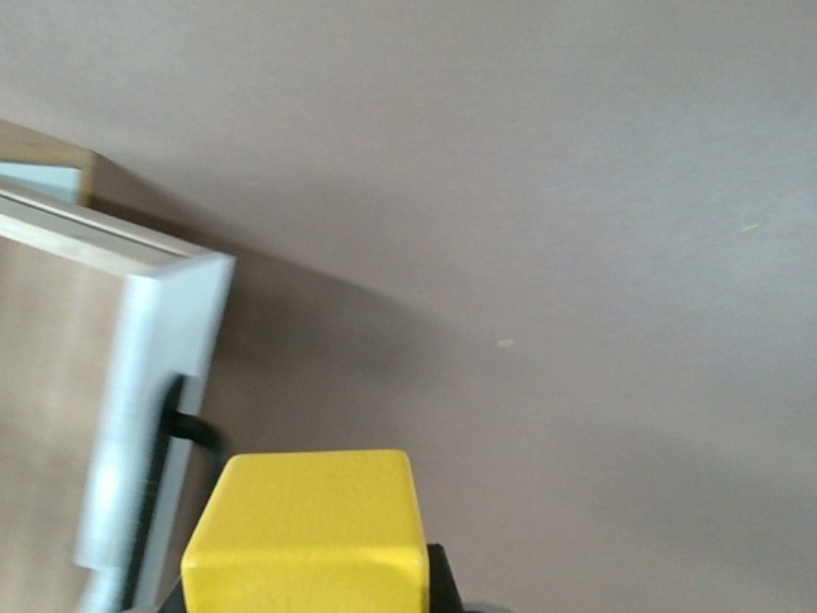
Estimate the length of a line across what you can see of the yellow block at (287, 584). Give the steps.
True size ≈ 4.8 cm
Edges: (183, 584), (427, 584)
Apparent size = 427 - 183 = 244 px
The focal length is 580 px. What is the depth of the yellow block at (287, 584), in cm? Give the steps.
Depth = focal length · true size / apparent size = 580 · 4.8 / 244 = 11.4 cm
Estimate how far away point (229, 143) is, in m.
0.38
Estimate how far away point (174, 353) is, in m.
0.26
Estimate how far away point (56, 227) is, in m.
0.24
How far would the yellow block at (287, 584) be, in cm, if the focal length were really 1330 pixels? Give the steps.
Depth = focal length · true size / apparent size = 1330 · 4.8 / 244 = 26.2 cm
